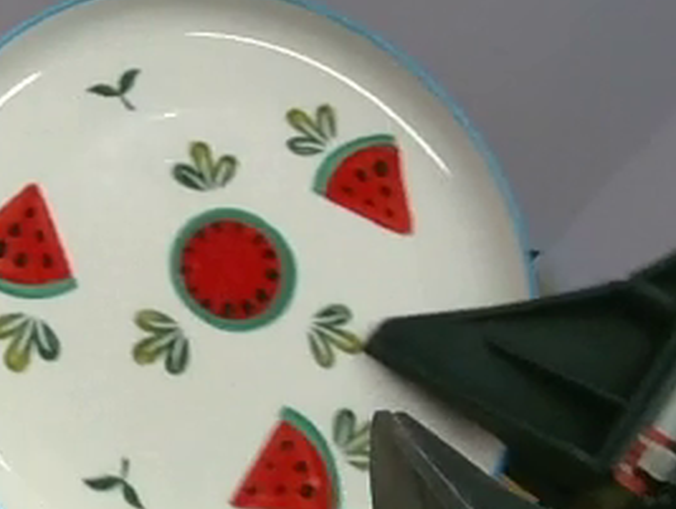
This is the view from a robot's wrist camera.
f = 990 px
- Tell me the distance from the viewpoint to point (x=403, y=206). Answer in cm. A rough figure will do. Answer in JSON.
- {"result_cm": 34}
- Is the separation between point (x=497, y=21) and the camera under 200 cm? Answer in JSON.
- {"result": true}
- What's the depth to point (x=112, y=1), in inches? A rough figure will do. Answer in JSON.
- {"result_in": 13}
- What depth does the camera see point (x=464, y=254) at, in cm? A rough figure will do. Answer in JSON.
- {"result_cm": 34}
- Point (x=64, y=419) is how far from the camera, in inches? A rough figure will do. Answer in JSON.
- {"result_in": 11}
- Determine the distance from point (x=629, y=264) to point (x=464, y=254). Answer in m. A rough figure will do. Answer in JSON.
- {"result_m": 0.75}
